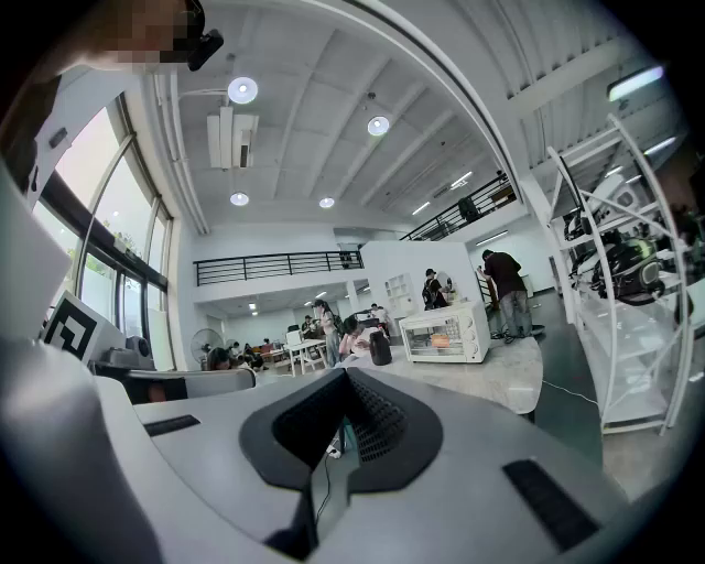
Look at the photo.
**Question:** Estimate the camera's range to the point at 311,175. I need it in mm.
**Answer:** 4630 mm

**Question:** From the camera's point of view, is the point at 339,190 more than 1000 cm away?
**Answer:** no

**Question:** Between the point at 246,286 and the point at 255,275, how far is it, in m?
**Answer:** 0.405 m

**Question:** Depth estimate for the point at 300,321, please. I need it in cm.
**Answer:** 620.4 cm

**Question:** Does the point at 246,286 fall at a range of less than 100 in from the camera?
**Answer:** no

